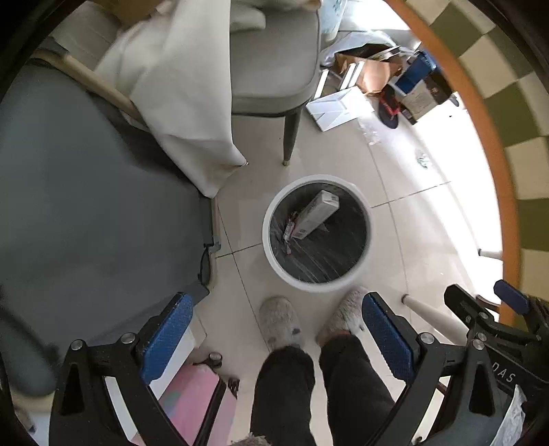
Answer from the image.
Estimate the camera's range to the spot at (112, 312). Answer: 218 mm.
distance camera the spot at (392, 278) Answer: 688 mm.
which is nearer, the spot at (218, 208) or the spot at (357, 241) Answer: The spot at (357, 241).
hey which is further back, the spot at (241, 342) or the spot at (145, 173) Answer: The spot at (241, 342).
